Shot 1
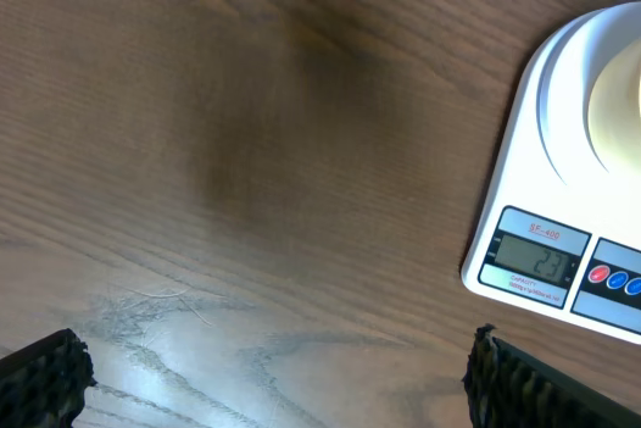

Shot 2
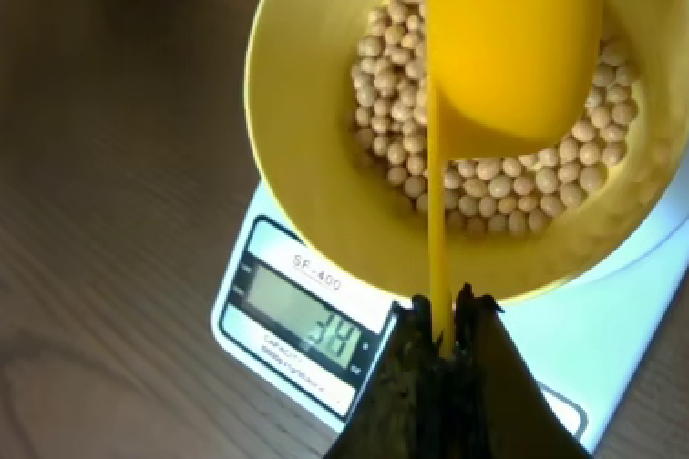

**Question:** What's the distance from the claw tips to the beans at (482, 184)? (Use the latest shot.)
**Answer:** 8.9 centimetres

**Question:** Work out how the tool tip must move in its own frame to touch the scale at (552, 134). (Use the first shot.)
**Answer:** right 17.3 centimetres, up 1.1 centimetres and forward 17.8 centimetres

